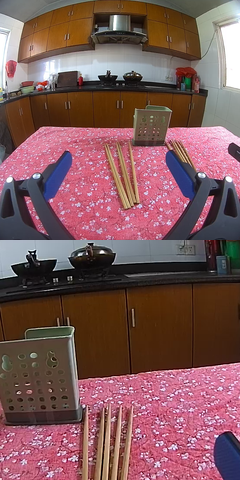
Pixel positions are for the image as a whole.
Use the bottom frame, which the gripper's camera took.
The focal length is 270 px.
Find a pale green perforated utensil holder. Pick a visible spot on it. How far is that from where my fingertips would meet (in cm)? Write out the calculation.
Where the fingertips would meet: at (105, 433), depth ~ 12.9 cm
Pale green perforated utensil holder: at (36, 377), depth ~ 38.9 cm
Ahead = object depth - fingertip depth = 38.9 - 12.9 = 26.0 cm
Right of the fingertips ~ -9.9 cm
Down from the fingertips ~ -1.0 cm
Distance = sqrt(ahead**2 + right**2 + down**2) = sqrt(26.0**2 + (-9.9)**2 + (-1.0)**2) = 27.8 cm
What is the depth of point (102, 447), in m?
0.342
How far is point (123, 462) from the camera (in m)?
0.314
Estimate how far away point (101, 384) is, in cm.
54.2
